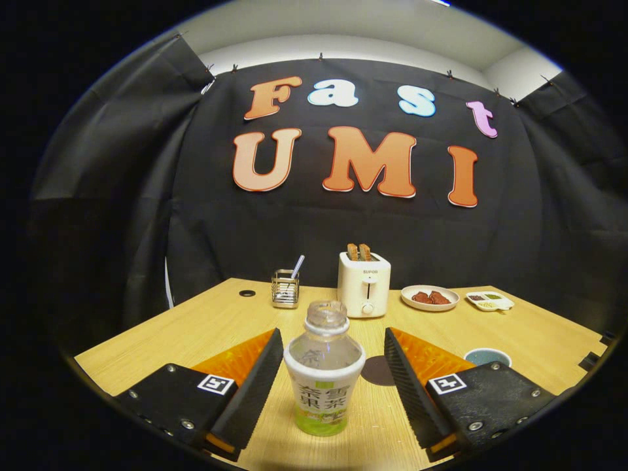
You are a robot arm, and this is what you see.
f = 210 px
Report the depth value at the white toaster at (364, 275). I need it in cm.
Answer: Approx. 48.2 cm
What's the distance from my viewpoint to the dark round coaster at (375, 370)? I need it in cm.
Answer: Approx. 28.2 cm
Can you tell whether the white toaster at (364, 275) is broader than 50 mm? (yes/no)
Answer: Yes
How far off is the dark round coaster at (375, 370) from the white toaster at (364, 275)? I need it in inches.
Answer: Approx. 9.8 in
